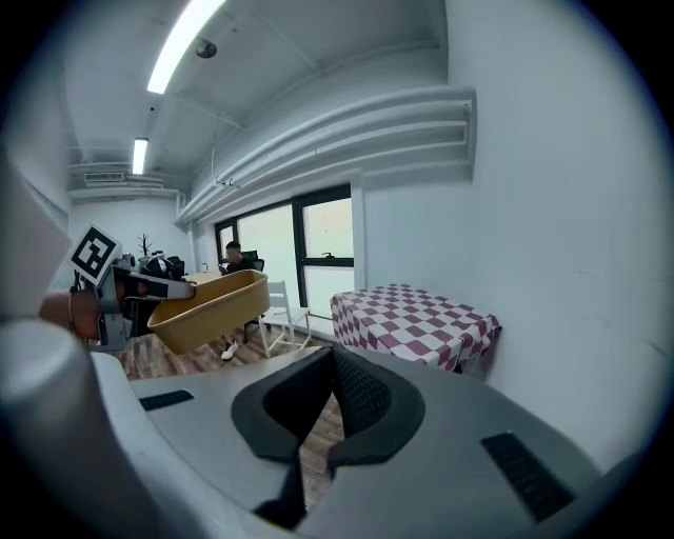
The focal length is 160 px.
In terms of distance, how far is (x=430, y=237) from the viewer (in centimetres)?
117.2

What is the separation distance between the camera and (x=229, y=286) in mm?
250

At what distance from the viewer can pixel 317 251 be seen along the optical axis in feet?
6.68

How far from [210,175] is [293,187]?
2.23m

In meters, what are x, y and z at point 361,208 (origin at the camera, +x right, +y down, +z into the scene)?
(0.231, -0.515, 1.365)

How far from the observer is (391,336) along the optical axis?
600mm

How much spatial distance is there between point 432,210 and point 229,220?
3416mm

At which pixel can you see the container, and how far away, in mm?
(211, 306), 151 mm

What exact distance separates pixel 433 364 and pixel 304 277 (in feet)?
6.18

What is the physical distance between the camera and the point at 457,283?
1115 millimetres

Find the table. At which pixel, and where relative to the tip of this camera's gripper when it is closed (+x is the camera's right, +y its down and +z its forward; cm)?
[416,321], offset (38.7, 20.7, 57.5)

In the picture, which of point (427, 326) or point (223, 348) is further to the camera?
point (223, 348)

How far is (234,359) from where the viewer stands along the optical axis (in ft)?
4.57

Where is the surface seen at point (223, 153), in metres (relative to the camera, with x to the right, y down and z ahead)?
(-1.981, -2.008, 2.110)

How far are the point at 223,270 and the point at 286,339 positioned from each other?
123.0cm

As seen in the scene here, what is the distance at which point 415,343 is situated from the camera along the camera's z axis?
20.78 inches

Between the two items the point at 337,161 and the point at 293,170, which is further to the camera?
the point at 293,170

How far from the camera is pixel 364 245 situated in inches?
55.87

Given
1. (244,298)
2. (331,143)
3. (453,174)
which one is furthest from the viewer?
(331,143)
